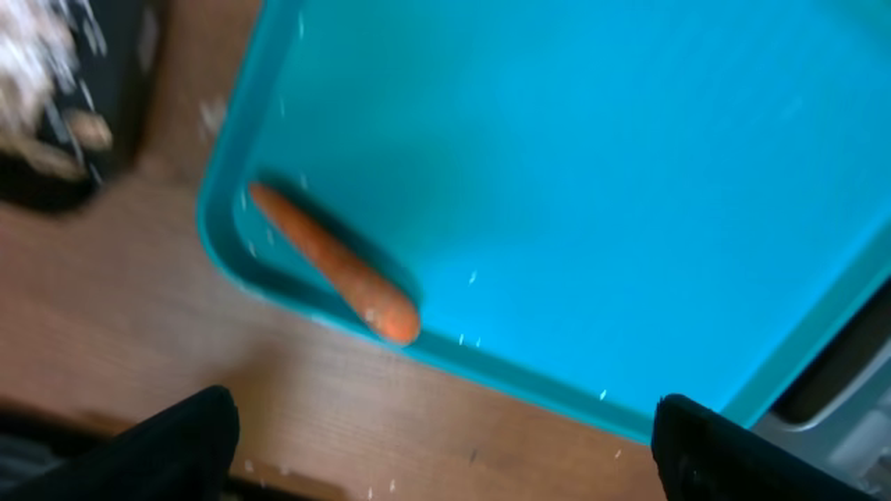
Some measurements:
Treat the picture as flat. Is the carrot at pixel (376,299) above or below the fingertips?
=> The carrot at pixel (376,299) appears above the fingertips in the picture.
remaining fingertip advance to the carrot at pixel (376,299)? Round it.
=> The remaining forward travel before the fingers are even with the carrot is 0.15m.
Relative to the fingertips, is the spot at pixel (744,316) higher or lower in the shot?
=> The spot at pixel (744,316) is higher in the shot.
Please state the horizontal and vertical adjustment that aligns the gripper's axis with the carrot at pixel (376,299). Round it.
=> The in-plane displacement from the gripper axis to the carrot at pixel (376,299) amounts to 0.04m left and 0.07m down.
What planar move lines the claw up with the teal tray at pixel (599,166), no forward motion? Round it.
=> You point straight at the teal tray after moving 0.09m right and 0.00m up.
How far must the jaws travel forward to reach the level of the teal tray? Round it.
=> Looking down the gripper's axis, the fingertips are behind the teal tray by 0.19m.
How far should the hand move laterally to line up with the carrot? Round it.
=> Measured sideways from the fingers, the position of the carrot is 0.04m left.
